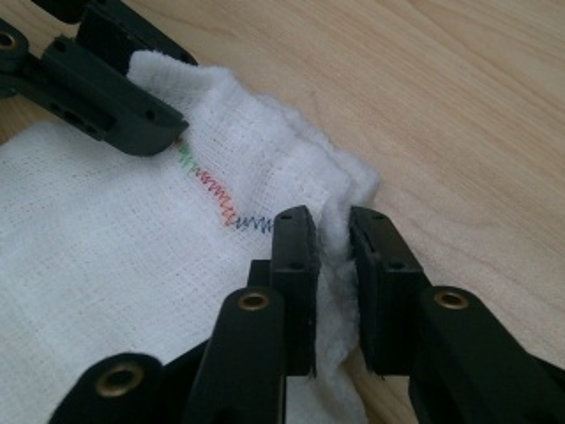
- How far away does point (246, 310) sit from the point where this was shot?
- Around 2.5 in
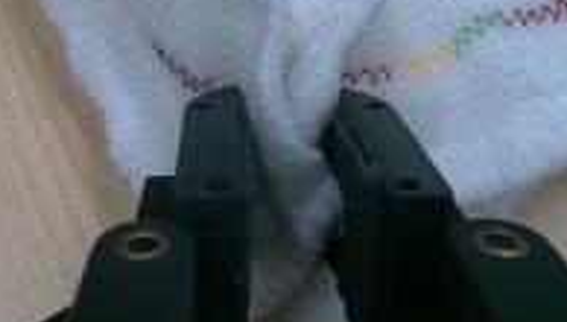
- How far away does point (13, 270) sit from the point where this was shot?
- Around 4.4 in
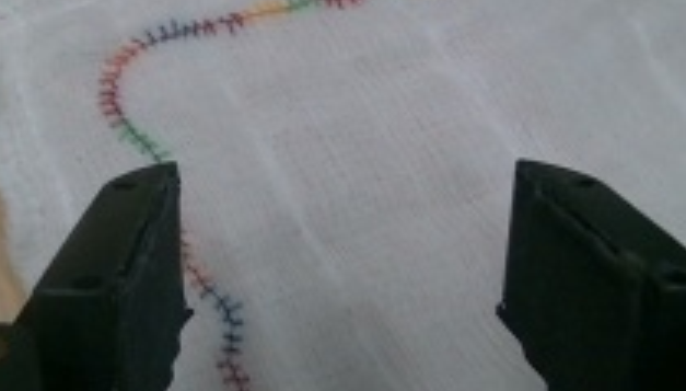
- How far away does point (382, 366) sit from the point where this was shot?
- Around 5.2 in
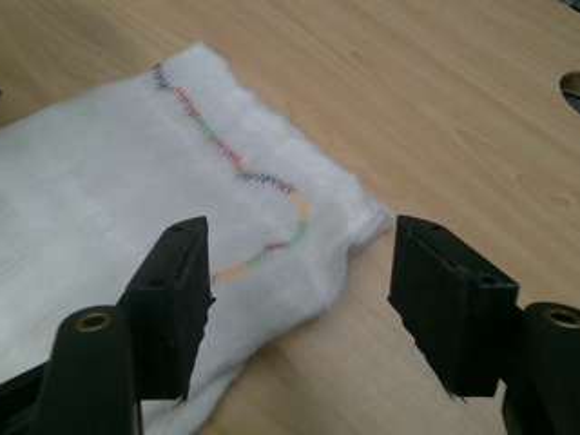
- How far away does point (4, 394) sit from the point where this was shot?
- Around 2.3 in
